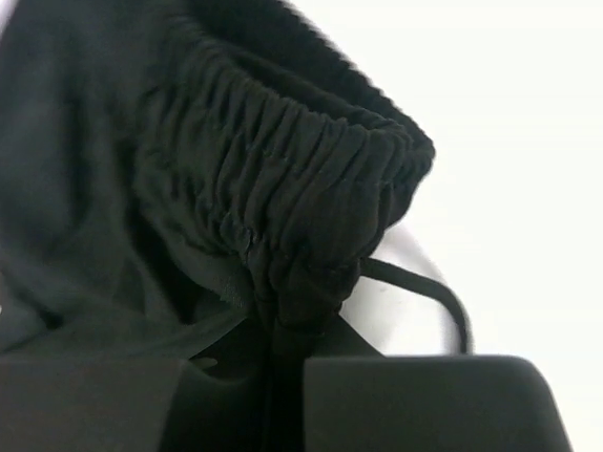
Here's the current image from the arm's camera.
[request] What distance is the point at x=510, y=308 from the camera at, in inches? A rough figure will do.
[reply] 6 inches
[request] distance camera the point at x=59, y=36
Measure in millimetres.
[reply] 155 millimetres
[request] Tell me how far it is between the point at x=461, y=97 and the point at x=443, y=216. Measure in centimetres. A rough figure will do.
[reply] 4 centimetres
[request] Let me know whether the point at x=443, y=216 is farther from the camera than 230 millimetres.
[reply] nope
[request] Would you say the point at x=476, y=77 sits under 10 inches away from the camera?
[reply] yep
